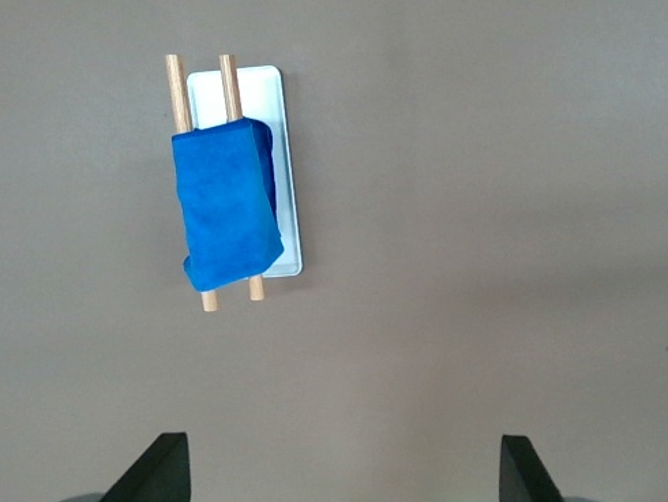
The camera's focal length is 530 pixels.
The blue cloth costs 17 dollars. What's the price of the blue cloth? 17 dollars
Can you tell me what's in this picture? A blue cloth is draped over a pair of wooden rods beside a pale, flat rectangular tray-like object on a plain greyish-brown surface, with dark gripper tips at the bottom edge.
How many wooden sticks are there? There are two wooden sticks.
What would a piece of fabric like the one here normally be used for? Wiping or drying things
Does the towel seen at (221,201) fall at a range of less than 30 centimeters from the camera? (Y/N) N
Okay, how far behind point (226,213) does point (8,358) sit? Just about 19.2 centimeters.
